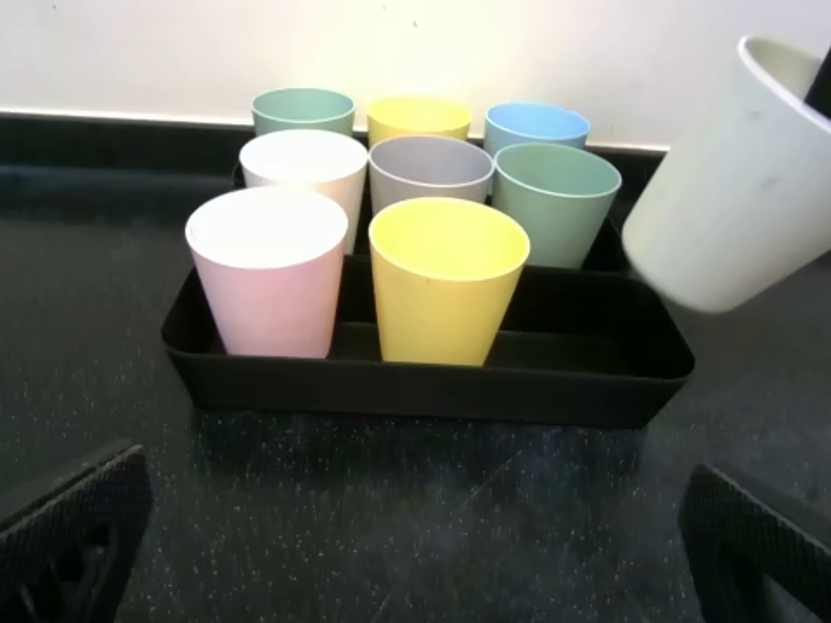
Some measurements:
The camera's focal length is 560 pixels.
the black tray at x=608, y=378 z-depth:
260 mm
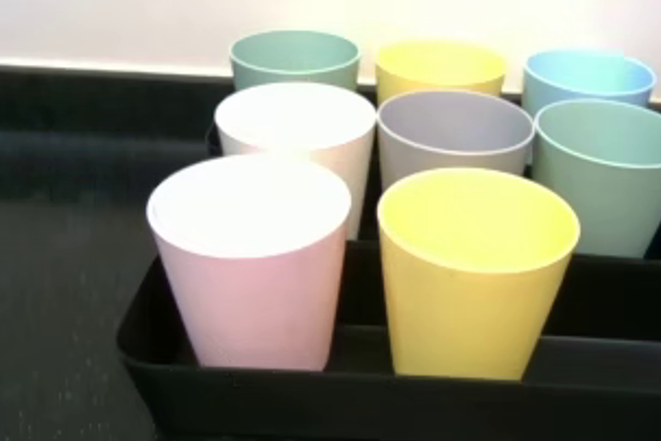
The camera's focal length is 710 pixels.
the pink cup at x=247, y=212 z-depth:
288 mm
